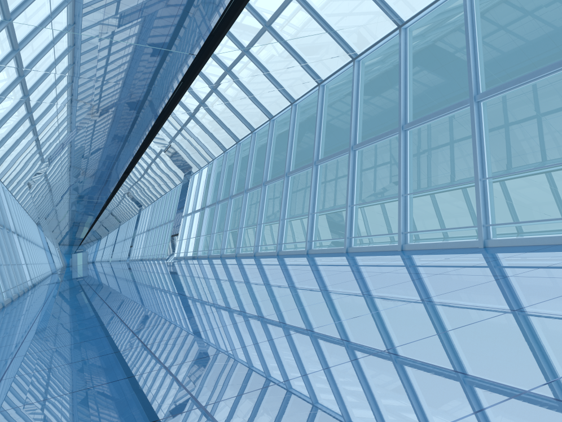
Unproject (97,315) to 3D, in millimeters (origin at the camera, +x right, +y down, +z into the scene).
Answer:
(-2440, 1315, 7070)

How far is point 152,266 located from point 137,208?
22.6 meters

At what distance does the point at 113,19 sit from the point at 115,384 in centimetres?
485

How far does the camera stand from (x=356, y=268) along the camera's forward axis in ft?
24.5

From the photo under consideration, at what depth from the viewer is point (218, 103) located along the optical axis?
11450 mm

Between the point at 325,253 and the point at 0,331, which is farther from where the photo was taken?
the point at 325,253

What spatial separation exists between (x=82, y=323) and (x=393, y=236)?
122 feet

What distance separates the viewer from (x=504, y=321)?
314 centimetres

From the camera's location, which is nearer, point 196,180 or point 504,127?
point 196,180

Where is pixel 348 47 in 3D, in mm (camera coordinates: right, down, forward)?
(1528, -3542, 10227)

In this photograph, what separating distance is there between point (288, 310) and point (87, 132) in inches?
383

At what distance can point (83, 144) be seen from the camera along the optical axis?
45.7 feet

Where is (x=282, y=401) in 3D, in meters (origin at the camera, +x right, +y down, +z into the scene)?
(0.01, 0.79, 2.45)

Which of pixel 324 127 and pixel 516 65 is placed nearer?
pixel 324 127

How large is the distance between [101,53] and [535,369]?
722 cm

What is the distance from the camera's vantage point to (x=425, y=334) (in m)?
3.17

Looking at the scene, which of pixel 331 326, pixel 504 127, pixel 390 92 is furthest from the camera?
pixel 504 127

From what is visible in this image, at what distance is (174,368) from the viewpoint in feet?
11.2

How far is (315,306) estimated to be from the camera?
482 centimetres

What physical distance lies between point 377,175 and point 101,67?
3579 centimetres

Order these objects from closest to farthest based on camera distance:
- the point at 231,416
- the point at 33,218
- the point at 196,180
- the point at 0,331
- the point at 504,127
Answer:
1. the point at 231,416
2. the point at 0,331
3. the point at 33,218
4. the point at 196,180
5. the point at 504,127

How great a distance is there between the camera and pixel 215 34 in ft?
23.0

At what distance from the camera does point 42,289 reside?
17.9 m
